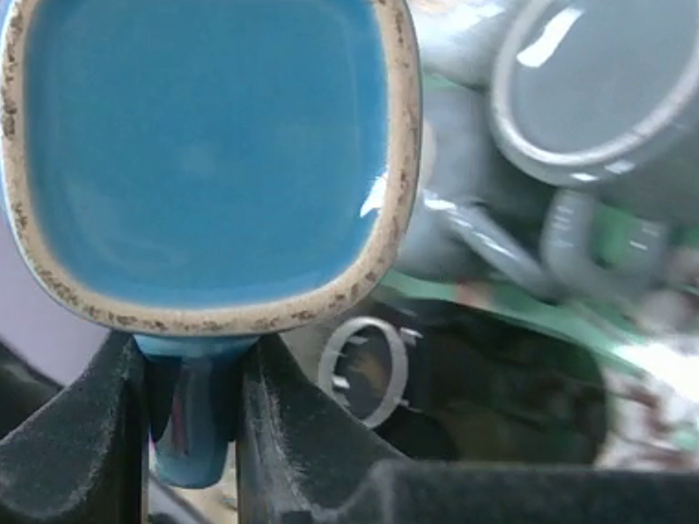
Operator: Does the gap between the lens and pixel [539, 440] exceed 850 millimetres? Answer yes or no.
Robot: No.
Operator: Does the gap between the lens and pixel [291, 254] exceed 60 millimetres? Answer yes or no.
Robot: Yes.
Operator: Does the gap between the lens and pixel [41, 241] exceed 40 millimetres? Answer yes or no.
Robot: Yes.
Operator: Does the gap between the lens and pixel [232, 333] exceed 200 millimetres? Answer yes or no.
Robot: No.
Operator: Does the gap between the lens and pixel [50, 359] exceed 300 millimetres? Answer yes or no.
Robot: Yes.
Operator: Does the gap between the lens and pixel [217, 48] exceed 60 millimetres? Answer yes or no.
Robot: Yes.
